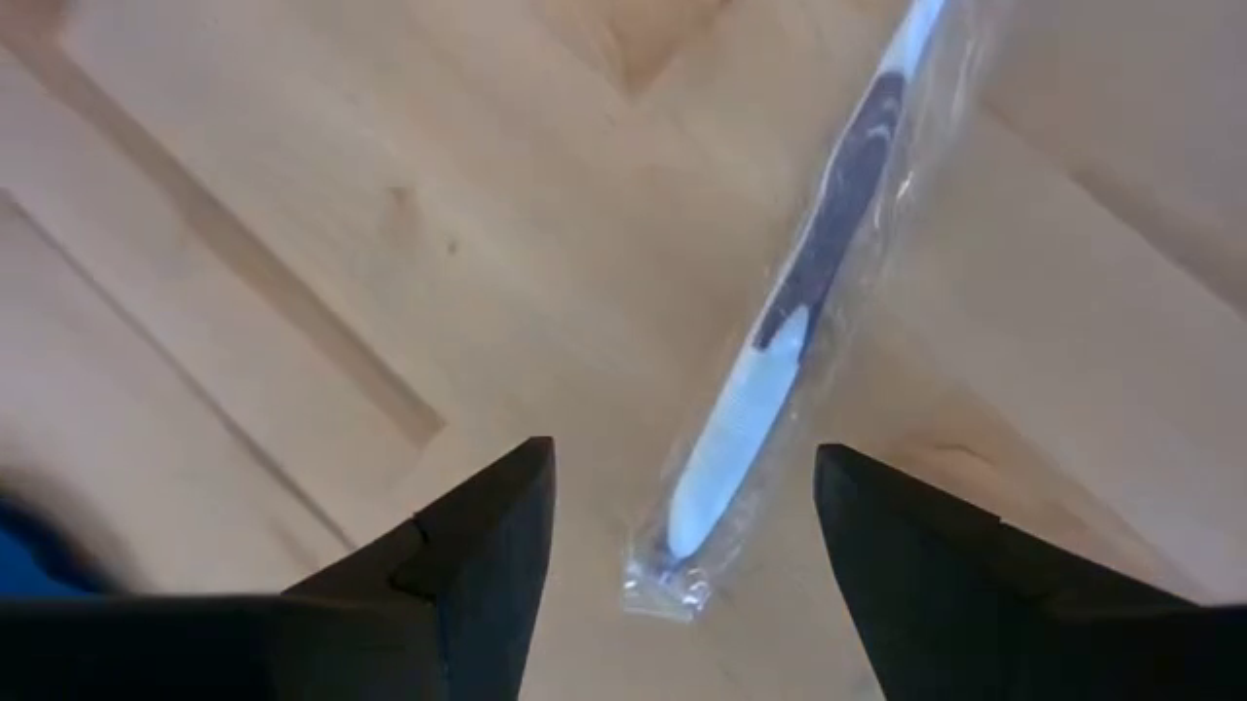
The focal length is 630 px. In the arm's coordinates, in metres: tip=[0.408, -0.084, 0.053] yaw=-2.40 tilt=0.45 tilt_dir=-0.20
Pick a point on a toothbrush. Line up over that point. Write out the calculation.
Toothbrush: at (760, 382)
Spot straight below the gripper: (713, 444)
Gap right in the picture: about 0.010 m
Gap up in the picture: about 0.014 m
Picture right, in the arm's axes = (cos(yaw), sin(yaw)) = (cos(-2.40), sin(-2.40)) = (-0.737, -0.675)
Picture up, in the arm's axes = (-sin(yaw), cos(yaw)) = (0.675, -0.737)
Move = gap right * picture right + gap up * picture up = 0.010 * (-0.737, -0.675) + 0.014 * (0.675, -0.737) = (0.002, -0.017) m
Target = tip + move = (0.408, -0.084) + (0.002, -0.017) = (0.410, -0.101) m
Distance to move = sqrt(0.002^2 + (-0.017)^2) = 0.017 m
Lined up before moving (within 0.02 m)? 0.017 < 0.02, so yes
